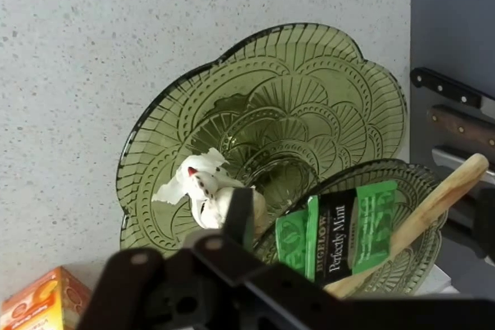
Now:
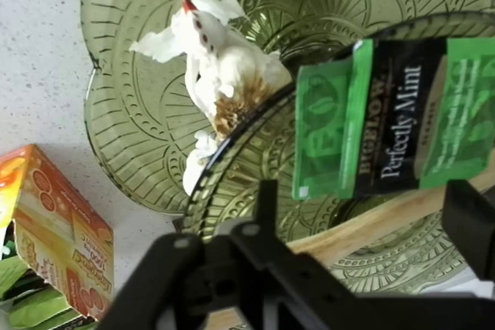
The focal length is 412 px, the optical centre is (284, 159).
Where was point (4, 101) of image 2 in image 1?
[36, 238]
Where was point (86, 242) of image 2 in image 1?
out of view
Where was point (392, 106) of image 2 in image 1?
[331, 229]
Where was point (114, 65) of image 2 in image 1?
[137, 209]
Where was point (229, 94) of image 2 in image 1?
hidden
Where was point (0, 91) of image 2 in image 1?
[32, 232]
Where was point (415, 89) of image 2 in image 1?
[343, 218]
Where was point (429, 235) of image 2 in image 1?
[378, 284]
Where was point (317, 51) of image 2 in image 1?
[277, 166]
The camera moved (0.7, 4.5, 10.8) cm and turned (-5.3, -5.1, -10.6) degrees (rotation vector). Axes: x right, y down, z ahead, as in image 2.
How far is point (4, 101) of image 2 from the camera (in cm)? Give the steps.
Same point in image 1: (36, 238)
Lens distortion: small
Without the rotation = (36, 238) rotated by (5.3, 5.1, 10.6) degrees = (79, 156)
Shift in x = 79 - 4 = 75 px
Pixels from centre = 79 - 284 = -205 px
Depth = (focal length * move right - pixels from centre * move ahead) / shift = (412 * 0.7 - (-205) * 10.8) / 75 = (288.4 - (-2214)) / 75 = 2502.4 / 75 = 33.4 cm
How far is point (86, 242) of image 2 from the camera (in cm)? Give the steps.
Same point in image 1: out of view, so can't triangulate
Depth ~ 38.0 cm
